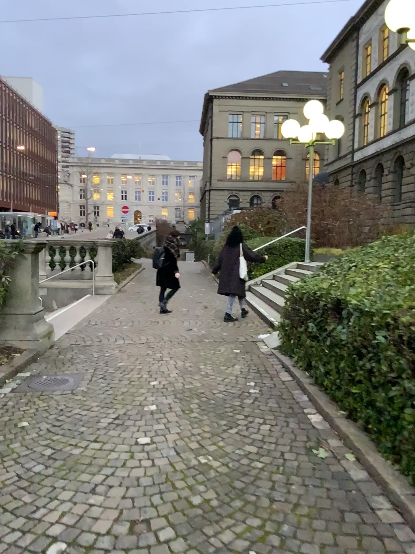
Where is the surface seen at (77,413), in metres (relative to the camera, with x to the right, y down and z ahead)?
(-1.06, 1.17, 3.77)

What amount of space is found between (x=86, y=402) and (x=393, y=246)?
3.43 m

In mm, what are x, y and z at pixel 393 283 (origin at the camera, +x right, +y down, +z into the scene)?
(1458, 98, 3570)

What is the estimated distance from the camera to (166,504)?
2.51m

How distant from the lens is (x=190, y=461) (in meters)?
2.98

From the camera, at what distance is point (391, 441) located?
285 cm

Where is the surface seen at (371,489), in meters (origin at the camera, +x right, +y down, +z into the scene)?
(0.95, 1.25, 2.62)

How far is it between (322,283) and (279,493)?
255cm

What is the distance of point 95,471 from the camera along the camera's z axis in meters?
2.84

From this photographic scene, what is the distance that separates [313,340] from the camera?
14.9 ft

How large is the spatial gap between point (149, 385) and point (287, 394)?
4.33ft

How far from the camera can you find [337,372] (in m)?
3.79

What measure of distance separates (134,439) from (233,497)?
978mm

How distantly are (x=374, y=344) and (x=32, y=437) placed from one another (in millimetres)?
2551

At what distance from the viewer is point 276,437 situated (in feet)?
10.9

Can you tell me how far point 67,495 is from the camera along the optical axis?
102 inches

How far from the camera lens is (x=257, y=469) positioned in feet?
9.42
